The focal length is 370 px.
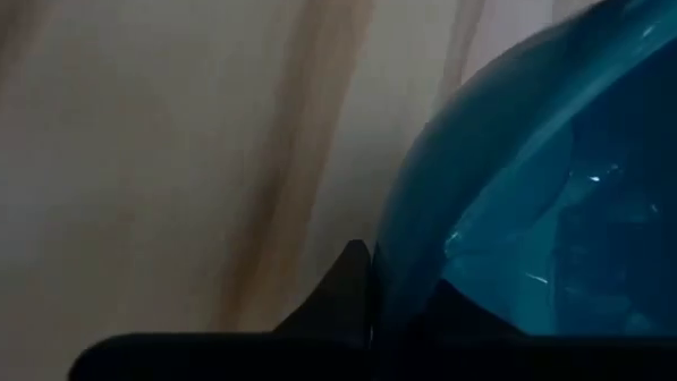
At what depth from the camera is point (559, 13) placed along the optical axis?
0.768 ft

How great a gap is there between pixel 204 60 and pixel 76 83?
3.7 cm

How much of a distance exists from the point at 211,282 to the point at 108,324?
0.029 m

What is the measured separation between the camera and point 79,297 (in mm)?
97

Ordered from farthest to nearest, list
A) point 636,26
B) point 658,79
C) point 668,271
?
point 668,271 > point 658,79 > point 636,26

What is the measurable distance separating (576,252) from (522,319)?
0.108ft

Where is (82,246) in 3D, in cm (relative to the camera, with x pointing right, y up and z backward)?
(-6.9, -1.5, -9.8)

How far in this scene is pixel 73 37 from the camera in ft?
0.335

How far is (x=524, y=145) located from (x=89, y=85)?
0.112 meters

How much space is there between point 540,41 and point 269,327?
0.360 ft

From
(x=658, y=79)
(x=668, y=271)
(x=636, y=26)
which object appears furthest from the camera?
(x=668, y=271)

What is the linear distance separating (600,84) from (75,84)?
0.408 ft

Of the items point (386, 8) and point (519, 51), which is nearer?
point (519, 51)

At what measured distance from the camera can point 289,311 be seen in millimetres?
126

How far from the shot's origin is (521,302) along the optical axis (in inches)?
5.62

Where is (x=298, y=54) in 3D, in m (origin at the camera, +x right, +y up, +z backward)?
(-0.015, 0.050, -0.137)

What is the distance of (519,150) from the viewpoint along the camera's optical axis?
2.54 inches

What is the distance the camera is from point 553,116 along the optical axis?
0.063 m

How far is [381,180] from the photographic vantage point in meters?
0.150

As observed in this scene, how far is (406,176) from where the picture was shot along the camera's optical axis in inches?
3.53

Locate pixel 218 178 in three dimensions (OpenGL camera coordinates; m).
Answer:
(-0.039, 0.004, -0.118)

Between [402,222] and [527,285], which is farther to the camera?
[527,285]

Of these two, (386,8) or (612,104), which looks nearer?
(612,104)
